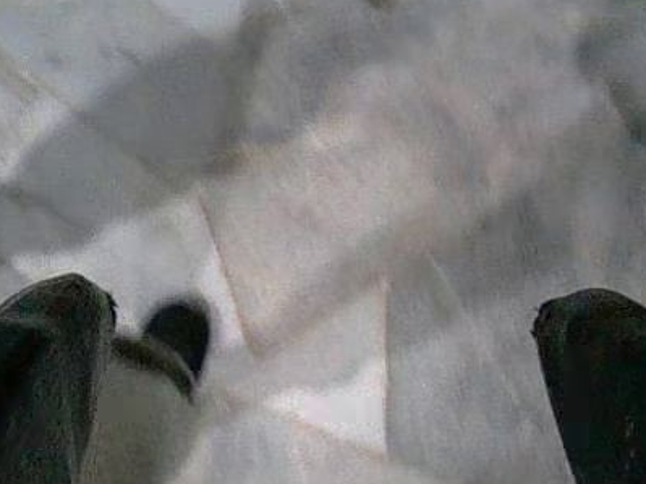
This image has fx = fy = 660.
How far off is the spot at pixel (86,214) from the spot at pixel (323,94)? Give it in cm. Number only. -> 24.9
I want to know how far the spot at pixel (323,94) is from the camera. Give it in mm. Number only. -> 628
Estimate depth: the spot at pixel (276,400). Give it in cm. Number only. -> 61.5
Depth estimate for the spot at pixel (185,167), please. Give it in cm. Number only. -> 61.4
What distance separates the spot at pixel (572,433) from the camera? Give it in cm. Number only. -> 9.2
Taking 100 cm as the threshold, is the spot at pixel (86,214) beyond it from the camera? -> Nope.
